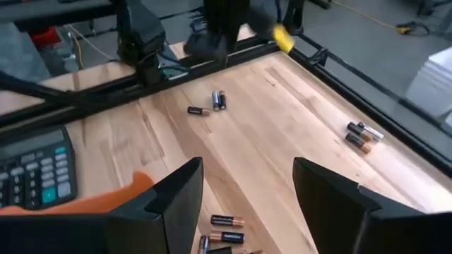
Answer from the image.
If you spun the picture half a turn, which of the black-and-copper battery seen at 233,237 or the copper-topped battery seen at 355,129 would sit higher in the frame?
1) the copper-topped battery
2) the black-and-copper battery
2
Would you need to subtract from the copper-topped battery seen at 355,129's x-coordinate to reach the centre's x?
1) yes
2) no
1
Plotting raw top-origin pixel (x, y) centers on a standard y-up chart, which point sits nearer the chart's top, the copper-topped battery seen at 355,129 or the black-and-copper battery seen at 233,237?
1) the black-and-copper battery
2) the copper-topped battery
1
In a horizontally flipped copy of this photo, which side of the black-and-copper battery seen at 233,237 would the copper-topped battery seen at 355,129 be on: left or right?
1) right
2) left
2
